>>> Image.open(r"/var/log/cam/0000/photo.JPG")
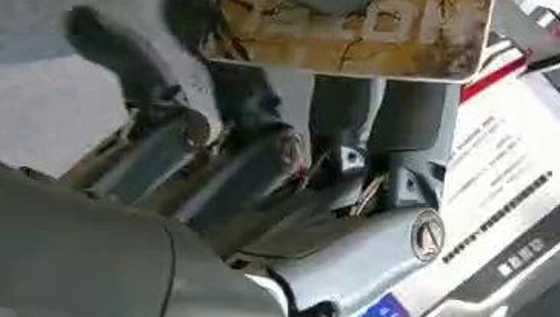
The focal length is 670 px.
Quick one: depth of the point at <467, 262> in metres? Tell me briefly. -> Looks like 6.9 m.
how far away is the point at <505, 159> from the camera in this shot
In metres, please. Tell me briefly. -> The camera is 6.6 m from the point at <505, 159>.
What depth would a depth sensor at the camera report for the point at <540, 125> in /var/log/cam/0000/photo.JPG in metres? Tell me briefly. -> 6.4 m from the camera.
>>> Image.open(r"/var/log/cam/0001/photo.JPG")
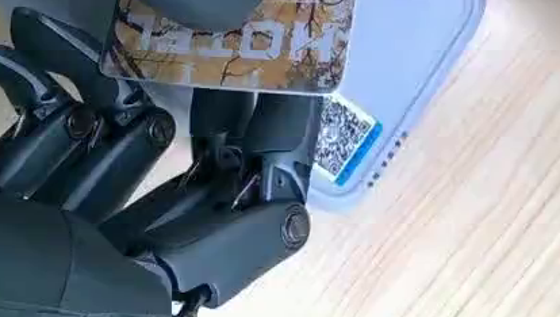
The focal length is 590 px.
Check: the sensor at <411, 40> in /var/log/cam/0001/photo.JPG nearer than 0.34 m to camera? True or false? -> true
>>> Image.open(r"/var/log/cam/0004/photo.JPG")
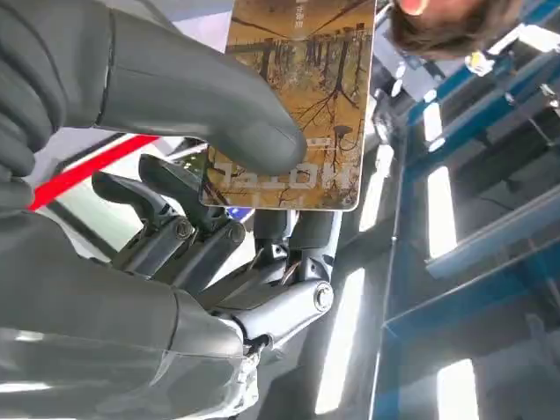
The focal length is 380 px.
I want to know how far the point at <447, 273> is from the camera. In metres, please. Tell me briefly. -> Estimated at 2.7 m.
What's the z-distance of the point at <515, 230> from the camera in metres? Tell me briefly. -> The point at <515, 230> sits about 2.4 m away.
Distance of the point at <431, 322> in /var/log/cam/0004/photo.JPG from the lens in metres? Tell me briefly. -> Somewhere near 2.6 m.
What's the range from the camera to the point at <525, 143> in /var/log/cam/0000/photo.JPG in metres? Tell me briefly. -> I'd say 6.5 m.
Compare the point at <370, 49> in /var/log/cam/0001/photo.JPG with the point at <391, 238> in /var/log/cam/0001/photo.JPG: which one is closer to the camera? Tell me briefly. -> The point at <370, 49> in /var/log/cam/0001/photo.JPG is nearer.
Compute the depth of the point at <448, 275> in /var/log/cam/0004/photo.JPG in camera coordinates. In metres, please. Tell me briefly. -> It's 2.7 m away.
